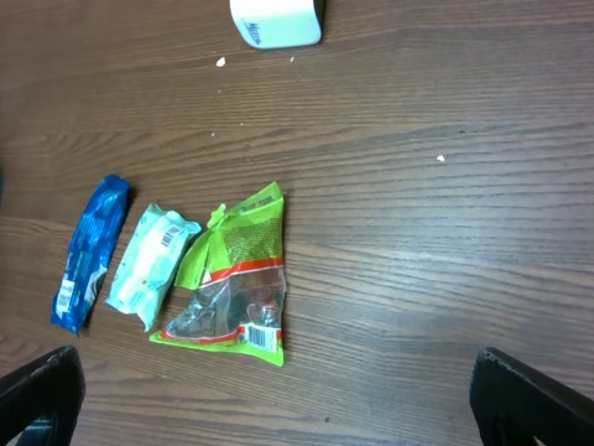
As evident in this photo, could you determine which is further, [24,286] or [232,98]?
[24,286]

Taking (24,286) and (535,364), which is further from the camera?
(24,286)

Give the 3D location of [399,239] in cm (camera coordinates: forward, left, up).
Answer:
(37.8, -9.4, -1.5)

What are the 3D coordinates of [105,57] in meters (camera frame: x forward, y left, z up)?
(0.539, 0.266, 0.230)

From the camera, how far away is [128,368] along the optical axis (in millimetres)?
454

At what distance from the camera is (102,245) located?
0.472m

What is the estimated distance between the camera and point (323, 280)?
15.58 inches

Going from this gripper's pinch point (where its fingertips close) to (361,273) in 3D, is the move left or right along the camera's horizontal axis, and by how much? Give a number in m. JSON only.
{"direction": "right", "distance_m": 0.067}

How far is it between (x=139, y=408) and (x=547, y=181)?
1.536 feet

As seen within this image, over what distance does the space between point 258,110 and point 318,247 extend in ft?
0.554

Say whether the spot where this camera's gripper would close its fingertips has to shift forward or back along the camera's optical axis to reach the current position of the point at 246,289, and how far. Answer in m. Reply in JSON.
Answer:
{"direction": "forward", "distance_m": 0.276}

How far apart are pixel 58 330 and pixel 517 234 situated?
529 millimetres

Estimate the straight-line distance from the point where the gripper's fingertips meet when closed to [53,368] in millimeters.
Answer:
48

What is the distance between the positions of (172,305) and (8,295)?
0.277 meters

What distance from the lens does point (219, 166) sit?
0.453 m

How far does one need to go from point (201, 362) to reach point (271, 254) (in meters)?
0.147

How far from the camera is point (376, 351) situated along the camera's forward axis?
0.371 meters

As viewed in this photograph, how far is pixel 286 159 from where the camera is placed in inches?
16.80

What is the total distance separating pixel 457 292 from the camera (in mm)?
356

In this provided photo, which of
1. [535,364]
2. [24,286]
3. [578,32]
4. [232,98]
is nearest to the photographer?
[535,364]

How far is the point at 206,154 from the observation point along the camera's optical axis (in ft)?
1.512

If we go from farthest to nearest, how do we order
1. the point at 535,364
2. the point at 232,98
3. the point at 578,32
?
1. the point at 232,98
2. the point at 578,32
3. the point at 535,364

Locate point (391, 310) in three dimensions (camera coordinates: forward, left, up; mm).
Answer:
(372, -86, -80)

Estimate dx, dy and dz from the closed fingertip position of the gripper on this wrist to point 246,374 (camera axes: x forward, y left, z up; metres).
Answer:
(0.313, 0.046, -0.120)

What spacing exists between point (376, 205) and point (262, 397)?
0.221 m

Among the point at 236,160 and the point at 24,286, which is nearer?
the point at 236,160

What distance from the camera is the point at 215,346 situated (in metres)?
0.385
